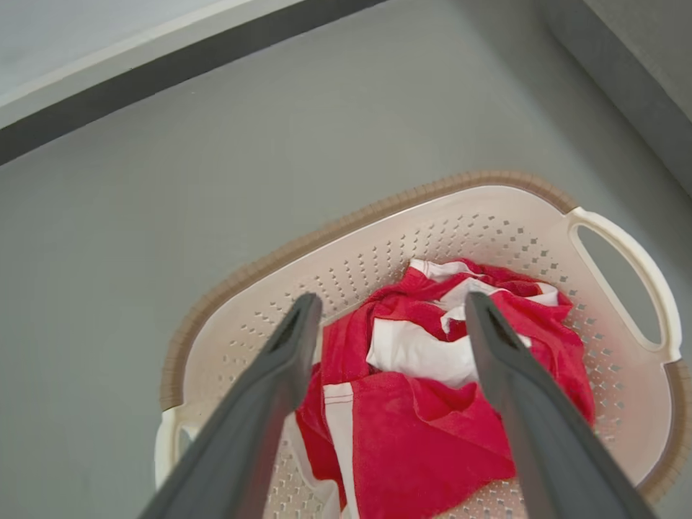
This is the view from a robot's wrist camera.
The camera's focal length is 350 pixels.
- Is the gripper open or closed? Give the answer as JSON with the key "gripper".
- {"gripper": "open"}
- Compare the depth of the clothing at (421, 433) and the point at (237, 418); which is closer to the camera?
- the point at (237, 418)
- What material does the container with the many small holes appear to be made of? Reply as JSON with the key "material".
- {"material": "plastic"}
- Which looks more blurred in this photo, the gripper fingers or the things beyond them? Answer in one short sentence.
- The gripper fingers look more blurred than the things beyond them.
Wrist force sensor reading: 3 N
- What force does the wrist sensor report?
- 3 N
